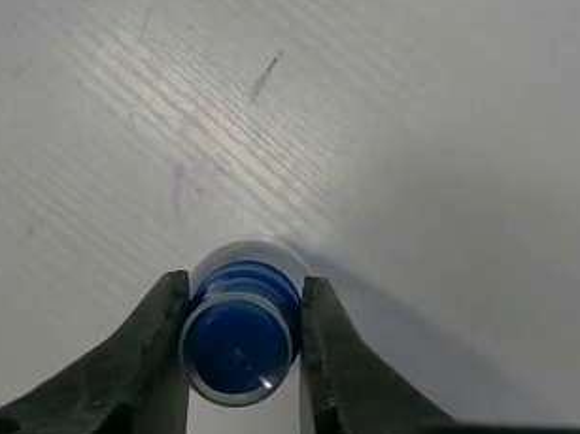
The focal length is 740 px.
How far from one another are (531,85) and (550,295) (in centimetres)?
6.6

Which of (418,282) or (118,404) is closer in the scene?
(118,404)

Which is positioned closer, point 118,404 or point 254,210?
point 118,404

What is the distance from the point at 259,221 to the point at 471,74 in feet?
0.27

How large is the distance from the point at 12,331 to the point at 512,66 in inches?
7.24

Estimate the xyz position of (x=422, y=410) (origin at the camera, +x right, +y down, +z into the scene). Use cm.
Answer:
(1.5, 2.2, 8.6)

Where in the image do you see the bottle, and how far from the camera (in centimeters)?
(237,340), 11.8 centimeters

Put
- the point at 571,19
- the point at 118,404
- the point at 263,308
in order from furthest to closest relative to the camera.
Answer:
1. the point at 571,19
2. the point at 263,308
3. the point at 118,404

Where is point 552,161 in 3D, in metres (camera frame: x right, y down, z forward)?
(0.082, -0.017, 0.232)

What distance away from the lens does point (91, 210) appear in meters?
0.24

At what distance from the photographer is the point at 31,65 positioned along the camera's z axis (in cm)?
24.5

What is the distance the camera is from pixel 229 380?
11.9cm

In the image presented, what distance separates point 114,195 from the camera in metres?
0.24

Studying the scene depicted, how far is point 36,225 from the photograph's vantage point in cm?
24.5

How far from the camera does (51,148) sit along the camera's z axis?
244 millimetres

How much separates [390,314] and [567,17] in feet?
0.35

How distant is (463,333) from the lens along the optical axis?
0.768 ft

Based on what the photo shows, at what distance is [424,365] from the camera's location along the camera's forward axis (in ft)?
0.77
